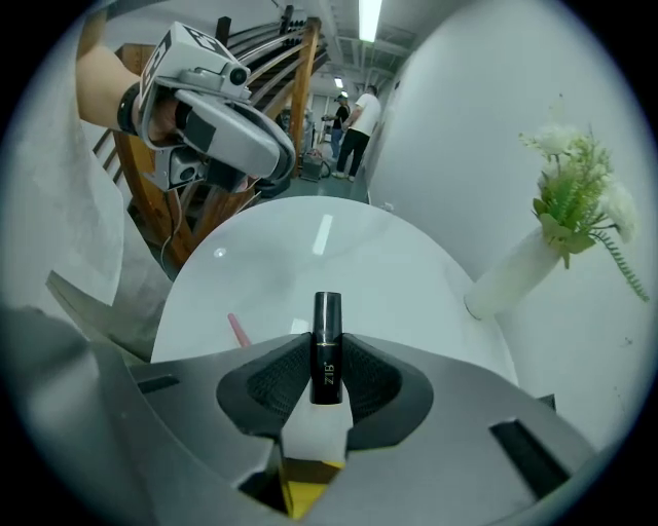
[INFO] pixel (275,270) camera distance: 21.3 cm
[INFO] pixel of the small black lipstick: (327,333)
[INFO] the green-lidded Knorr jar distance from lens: not in view
[INFO] pixel (300,278) depth estimate: 21.2 cm
